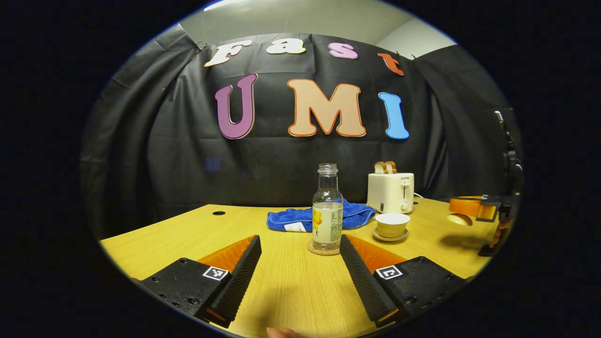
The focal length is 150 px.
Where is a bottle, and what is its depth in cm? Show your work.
Position in the image: (328, 196)
Endpoints: (312, 207), (342, 207)
Apparent size = 342 - 312 = 30 px
Physical size ≈ 5.6 cm
Depth = focal length × physical size / apparent size = 150 × 5.6 / 30 = 28.0 cm
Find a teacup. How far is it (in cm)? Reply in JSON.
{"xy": [391, 221], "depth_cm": 27.6}
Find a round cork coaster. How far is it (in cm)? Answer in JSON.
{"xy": [332, 252], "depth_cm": 24.9}
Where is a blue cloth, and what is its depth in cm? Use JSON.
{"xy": [358, 212], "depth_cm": 42.3}
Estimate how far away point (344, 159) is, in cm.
62.0
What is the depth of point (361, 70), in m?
0.612
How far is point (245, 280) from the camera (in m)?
0.079
